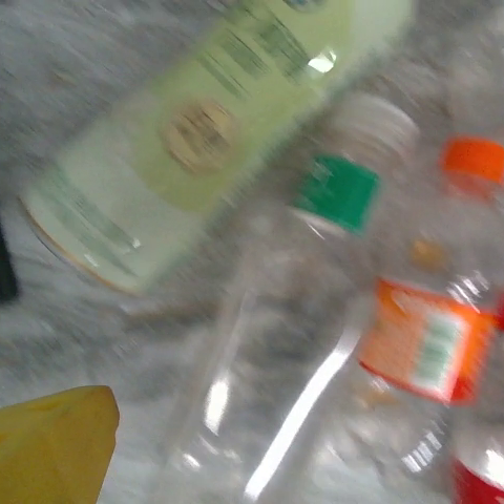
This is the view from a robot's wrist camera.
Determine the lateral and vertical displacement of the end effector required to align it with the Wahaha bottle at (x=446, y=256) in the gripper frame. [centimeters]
7.1 cm right / 2.9 cm down
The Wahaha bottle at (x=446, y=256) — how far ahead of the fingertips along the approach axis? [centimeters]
about 13.7 cm
